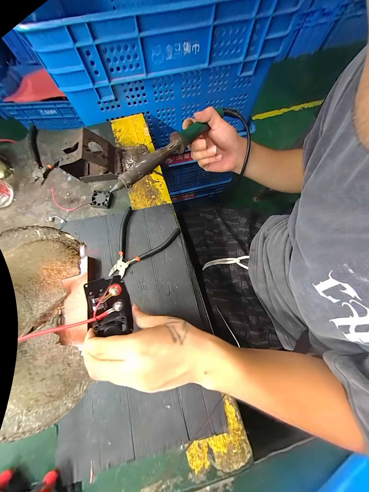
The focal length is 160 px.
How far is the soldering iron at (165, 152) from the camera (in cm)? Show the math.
Edge pixels: (111, 192), (199, 122)
Real span across the line of sight ≈ 19.2 cm
Apparent span = √((199 - 111)² + (192 - 122)²) = 112 px
Depth = focal length × real span / apparent span = 160 × 19.2 / 112 = 27.4 cm
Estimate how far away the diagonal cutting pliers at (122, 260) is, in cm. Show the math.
Edge pixels: (108, 276), (180, 230)
Real span across the line of sight ≈ 17.5 cm
Apparent span = √((180 - 108)² + (276 - 230)²) = 85 px
Depth = focal length × real span / apparent span = 160 × 17.5 / 85 = 32.9 cm
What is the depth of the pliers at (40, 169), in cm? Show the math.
Edge pixels: (33, 124), (41, 185)
Real span across the line of sight ≈ 14.7 cm
Apparent span = √((41 - 33)² + (185 - 124)²) = 62 px
Depth = focal length × real span / apparent span = 160 × 14.7 / 62 = 37.9 cm
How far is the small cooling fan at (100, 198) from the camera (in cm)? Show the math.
Edge pixels: (91, 198), (112, 198)
Real span across the line of sight ≈ 4.8 cm
Apparent span = 112 - 91 = 21 px
Depth = focal length × real span / apparent span = 160 × 4.8 / 21 = 36.6 cm
